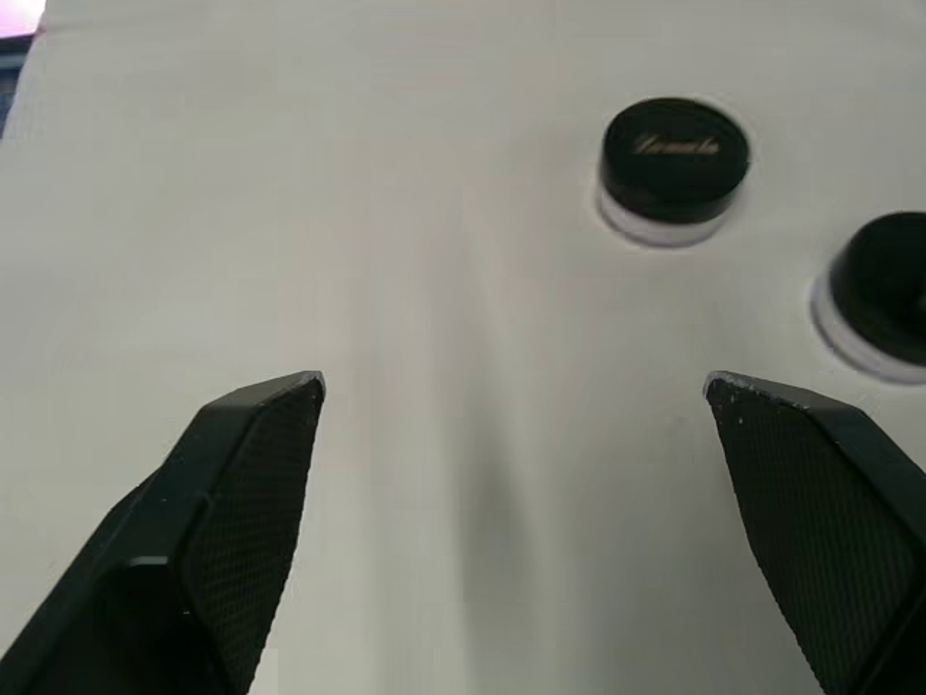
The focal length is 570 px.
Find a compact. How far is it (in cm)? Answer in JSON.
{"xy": [673, 167], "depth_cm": 19.6}
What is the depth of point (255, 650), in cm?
7.0
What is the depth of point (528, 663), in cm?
14.9
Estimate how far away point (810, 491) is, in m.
0.071
